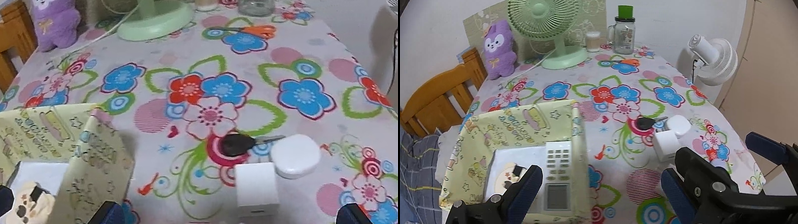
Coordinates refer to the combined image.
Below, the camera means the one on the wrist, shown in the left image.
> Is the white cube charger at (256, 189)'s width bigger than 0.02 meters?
yes
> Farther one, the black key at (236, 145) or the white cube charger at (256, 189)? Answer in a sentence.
The more distant is the black key.
